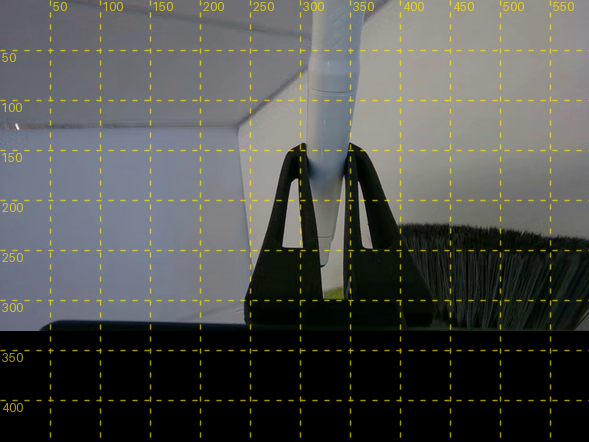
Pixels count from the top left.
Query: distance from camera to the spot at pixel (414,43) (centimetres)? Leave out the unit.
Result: 31
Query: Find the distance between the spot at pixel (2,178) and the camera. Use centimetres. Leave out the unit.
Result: 50
